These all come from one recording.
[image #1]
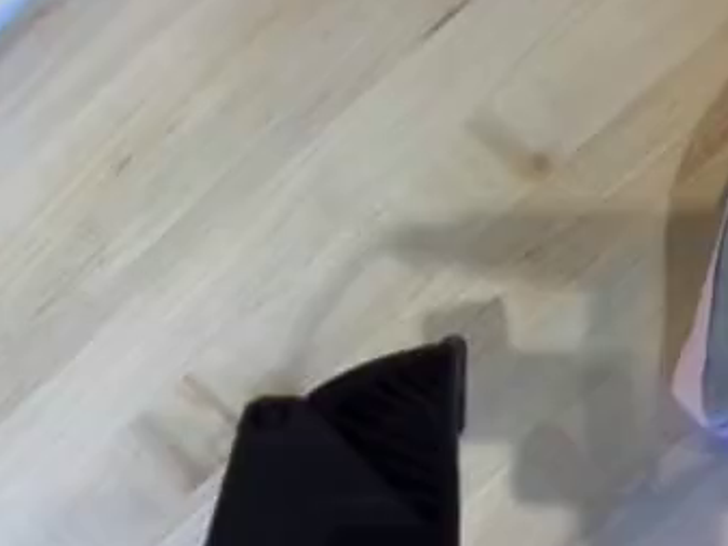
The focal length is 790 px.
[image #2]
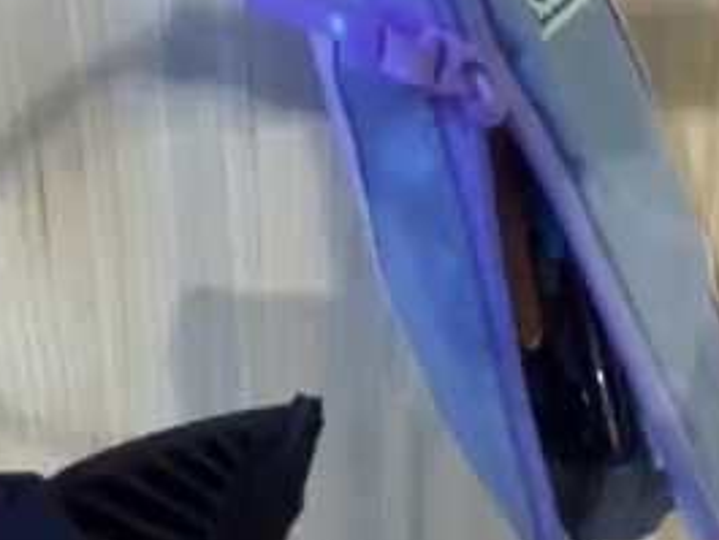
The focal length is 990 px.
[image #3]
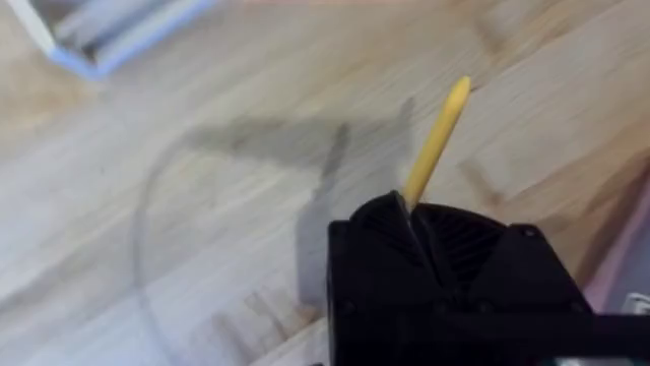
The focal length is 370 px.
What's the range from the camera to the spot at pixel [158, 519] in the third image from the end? 399 mm
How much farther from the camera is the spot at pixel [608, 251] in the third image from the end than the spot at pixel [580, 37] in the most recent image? 68 mm
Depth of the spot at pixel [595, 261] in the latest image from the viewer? 304 mm
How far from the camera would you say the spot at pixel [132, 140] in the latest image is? 272 mm
